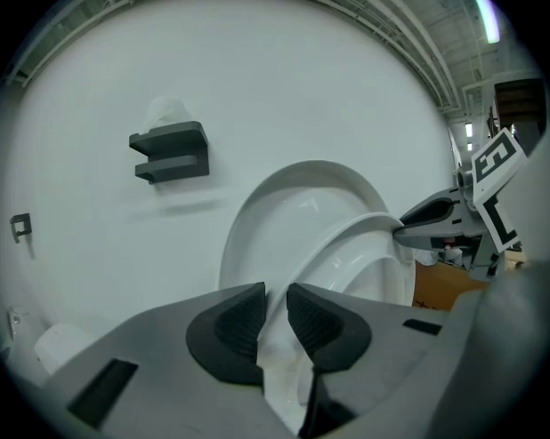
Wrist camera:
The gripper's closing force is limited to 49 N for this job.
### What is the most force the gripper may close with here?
The gripper may close with at most 49 N.

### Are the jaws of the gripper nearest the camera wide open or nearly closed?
Nearly closed

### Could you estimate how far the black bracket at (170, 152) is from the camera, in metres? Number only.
0.260

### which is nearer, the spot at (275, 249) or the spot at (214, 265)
spot at (275, 249)

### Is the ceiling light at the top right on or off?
On

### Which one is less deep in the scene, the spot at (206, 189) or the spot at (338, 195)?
spot at (338, 195)

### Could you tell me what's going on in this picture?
A gripper with black fingertips reaches toward glossy white rounded pieces in front of a pale surface with dark brackets on it, while another gripper comes in from the right.

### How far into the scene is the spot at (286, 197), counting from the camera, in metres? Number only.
0.198

